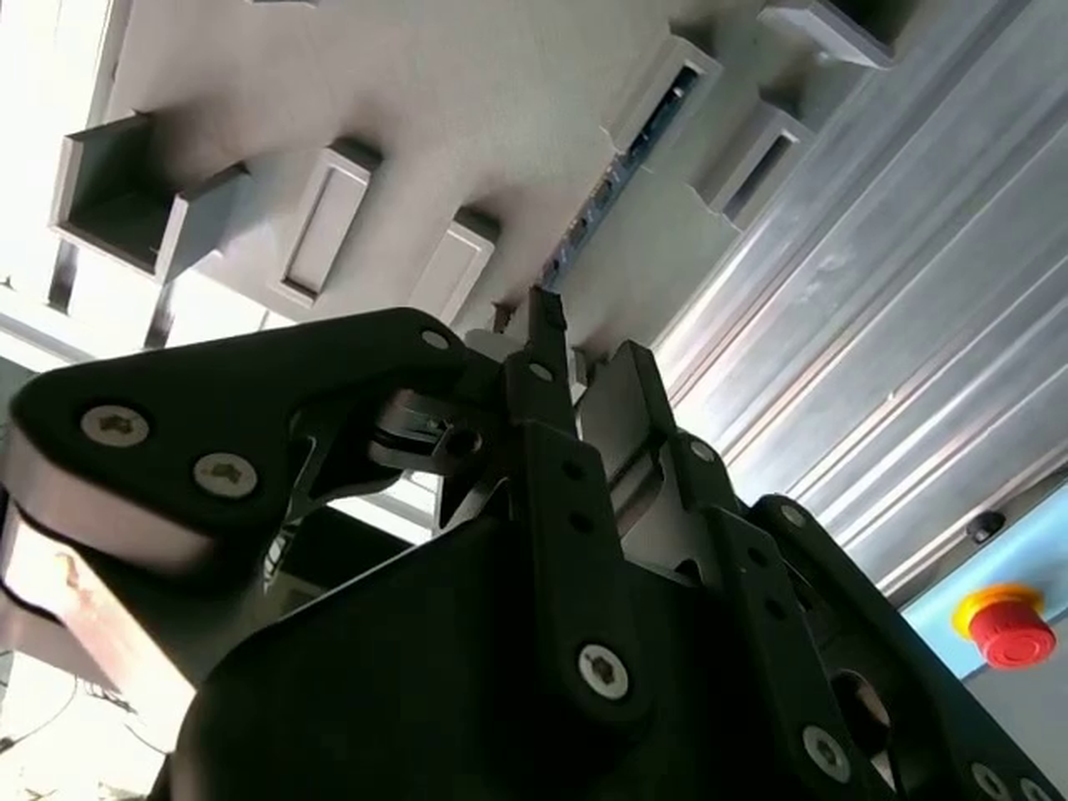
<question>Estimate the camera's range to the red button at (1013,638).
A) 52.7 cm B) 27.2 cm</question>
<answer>B)</answer>
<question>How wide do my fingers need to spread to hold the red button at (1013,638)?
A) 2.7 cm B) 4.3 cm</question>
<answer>A)</answer>
